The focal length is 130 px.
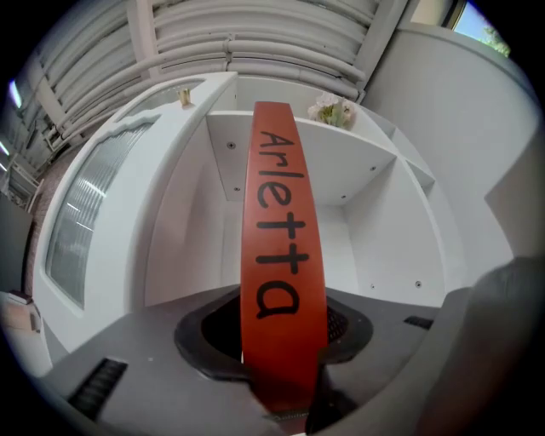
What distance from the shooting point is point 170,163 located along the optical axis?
9.4cm

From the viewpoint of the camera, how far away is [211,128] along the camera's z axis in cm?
16.7

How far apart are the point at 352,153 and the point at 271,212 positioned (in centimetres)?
25.9

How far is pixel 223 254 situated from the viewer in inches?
11.74

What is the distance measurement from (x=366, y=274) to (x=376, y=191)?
23.0 centimetres

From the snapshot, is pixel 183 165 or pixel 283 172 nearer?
pixel 283 172

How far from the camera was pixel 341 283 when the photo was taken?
1.032ft

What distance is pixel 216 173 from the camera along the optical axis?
24.1cm

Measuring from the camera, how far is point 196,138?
0.445 feet

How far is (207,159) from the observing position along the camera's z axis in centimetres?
18.3

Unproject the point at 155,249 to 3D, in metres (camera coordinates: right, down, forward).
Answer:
(-0.091, 0.025, 0.078)

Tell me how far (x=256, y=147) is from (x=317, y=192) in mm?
295

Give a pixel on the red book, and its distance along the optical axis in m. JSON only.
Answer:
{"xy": [280, 255], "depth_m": 0.059}

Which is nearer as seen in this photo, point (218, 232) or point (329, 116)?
point (218, 232)

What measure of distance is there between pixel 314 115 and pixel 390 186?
31.4 cm

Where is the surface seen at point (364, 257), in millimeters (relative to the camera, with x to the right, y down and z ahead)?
(260, 113, 311)

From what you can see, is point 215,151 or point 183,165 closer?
point 183,165

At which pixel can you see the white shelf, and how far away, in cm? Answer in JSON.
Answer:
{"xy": [365, 169], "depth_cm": 25.9}

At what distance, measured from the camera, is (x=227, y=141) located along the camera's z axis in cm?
19.4
